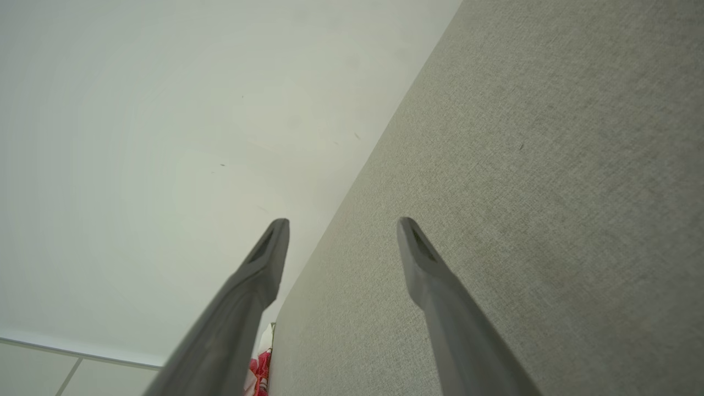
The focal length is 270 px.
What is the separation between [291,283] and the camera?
2.653ft

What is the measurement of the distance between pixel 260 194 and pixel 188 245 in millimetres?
269

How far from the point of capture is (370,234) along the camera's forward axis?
306 millimetres

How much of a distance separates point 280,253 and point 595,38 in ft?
0.668

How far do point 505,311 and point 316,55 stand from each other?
1.599 feet

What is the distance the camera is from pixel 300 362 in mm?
375

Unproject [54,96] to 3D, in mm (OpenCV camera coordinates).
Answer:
(-576, -197, 496)

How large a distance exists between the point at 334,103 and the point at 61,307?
1.102m

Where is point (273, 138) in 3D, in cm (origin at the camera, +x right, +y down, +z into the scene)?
(-15.9, -12.2, 56.5)

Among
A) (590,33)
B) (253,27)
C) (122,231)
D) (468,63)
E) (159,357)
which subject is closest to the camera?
(590,33)

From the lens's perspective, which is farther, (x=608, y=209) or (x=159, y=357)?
(x=159, y=357)

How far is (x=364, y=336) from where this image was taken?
0.819 ft

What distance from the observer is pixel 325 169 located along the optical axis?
1.996 feet

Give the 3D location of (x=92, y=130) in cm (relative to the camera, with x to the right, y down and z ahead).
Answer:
(-53.1, -13.9, 53.7)

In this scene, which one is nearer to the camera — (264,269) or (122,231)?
(264,269)

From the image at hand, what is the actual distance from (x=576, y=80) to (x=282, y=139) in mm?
502

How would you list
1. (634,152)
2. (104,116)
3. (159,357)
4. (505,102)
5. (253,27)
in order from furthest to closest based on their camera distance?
(159,357), (104,116), (253,27), (505,102), (634,152)

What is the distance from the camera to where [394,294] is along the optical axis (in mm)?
230

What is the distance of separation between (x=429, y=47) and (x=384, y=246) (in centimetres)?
40.3

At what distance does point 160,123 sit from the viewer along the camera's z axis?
1.762 feet

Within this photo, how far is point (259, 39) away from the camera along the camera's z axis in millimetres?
466

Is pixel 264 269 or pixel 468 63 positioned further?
pixel 468 63

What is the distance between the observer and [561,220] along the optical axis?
13.4 cm
